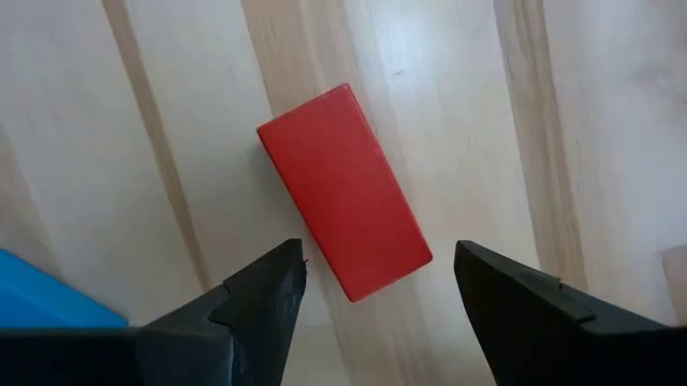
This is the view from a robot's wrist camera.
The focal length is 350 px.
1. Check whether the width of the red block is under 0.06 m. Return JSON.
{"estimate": true}
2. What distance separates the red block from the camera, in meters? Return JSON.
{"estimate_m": 0.100}
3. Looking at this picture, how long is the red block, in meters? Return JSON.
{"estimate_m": 0.059}
